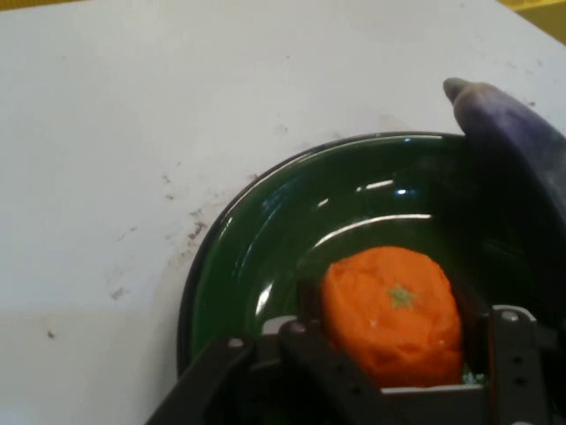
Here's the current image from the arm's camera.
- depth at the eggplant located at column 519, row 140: 0.241 m
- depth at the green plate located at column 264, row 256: 0.236 m
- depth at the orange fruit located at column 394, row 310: 0.161 m
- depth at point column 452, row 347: 0.154 m
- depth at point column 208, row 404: 0.109 m
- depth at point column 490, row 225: 0.265 m
